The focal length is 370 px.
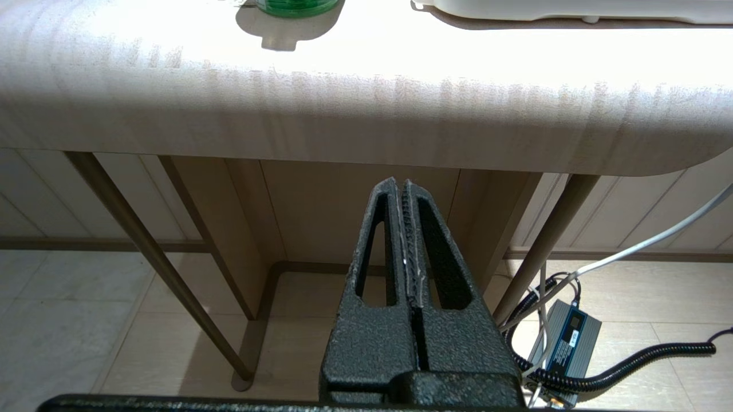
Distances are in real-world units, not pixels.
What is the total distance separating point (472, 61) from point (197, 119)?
144 mm

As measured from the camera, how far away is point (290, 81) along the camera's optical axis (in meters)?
0.182

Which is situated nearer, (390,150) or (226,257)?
(390,150)

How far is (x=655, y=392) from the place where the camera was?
77.2 cm

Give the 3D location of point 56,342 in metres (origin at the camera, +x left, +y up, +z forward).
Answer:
(0.683, -0.296, 0.796)

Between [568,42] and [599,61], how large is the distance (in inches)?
0.68

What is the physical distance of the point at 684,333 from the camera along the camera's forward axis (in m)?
0.848

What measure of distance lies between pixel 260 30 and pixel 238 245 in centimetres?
59.7

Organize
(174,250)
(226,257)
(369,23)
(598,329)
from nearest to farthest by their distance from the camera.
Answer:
1. (369,23)
2. (226,257)
3. (598,329)
4. (174,250)

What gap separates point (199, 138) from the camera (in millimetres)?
205

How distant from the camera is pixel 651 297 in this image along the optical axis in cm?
90.3

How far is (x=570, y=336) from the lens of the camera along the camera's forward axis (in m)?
0.761

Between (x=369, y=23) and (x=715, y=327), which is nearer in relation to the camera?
(x=369, y=23)

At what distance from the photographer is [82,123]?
0.205 metres

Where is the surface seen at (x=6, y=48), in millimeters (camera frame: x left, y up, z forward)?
(185, 81, 187)

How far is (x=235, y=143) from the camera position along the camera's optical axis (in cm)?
20.6

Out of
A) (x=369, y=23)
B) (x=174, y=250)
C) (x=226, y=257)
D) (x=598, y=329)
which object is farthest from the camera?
(x=174, y=250)

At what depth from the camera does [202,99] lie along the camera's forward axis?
18.7cm

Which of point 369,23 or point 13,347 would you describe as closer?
point 369,23

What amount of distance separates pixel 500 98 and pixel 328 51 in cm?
8.7

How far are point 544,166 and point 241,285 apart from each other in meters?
0.663

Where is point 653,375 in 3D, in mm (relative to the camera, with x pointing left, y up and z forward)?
(-618, -366, 794)

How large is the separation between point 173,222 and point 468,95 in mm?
855
